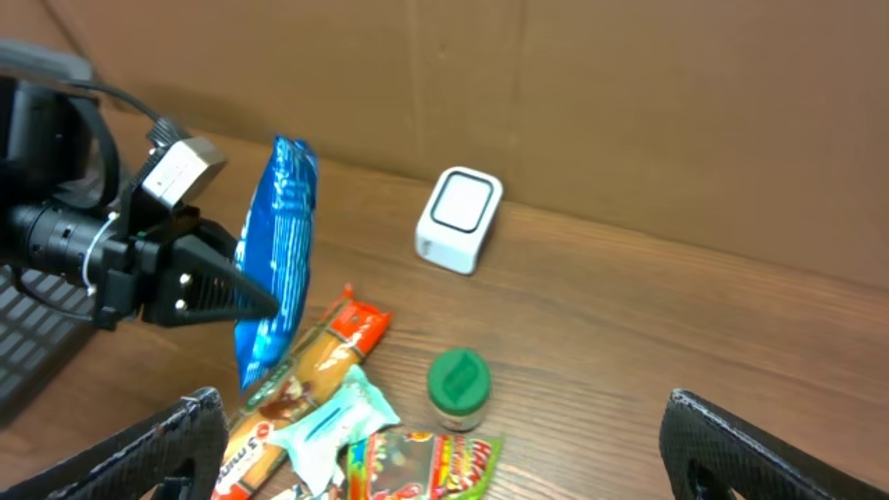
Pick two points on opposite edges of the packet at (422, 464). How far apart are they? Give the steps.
Physical size ≈ 15.4 cm
Endpoints: (347, 464), (495, 464)
Size in pixels = 495 - 347 = 148 px
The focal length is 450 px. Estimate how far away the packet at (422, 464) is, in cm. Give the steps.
Distance = focal length * physical size / size in pixels = 450 * 15.4 / 148 = 46.8 cm
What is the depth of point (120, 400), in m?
0.553
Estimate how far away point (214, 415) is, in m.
0.092
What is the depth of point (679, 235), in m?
0.651
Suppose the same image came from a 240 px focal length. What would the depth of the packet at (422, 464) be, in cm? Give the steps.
Distance = focal length * physical size / size in pixels = 240 * 15.4 / 148 = 25.0 cm
